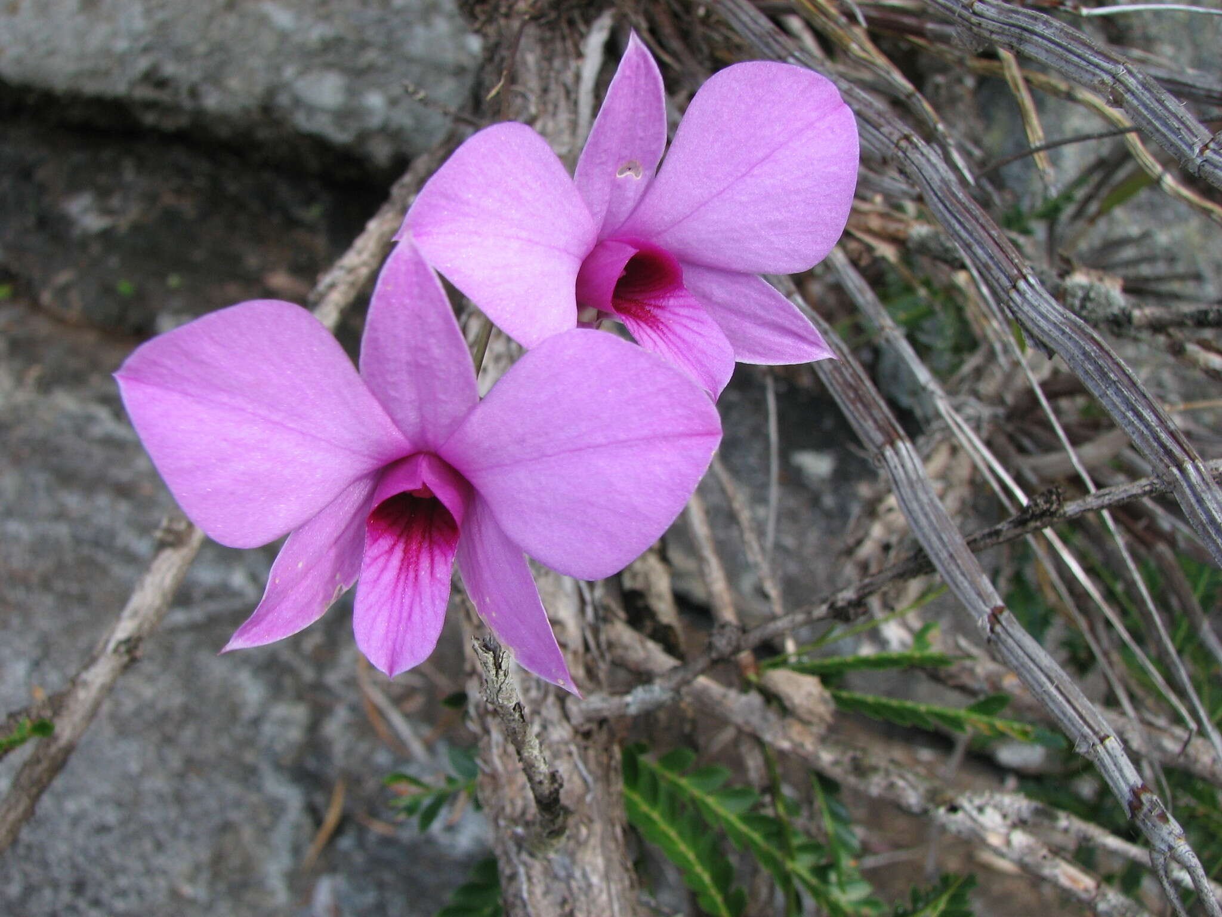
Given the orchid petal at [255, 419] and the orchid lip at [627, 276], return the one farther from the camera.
orchid lip
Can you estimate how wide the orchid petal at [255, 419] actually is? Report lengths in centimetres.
2.4
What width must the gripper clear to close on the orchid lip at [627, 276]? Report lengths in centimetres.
1.2
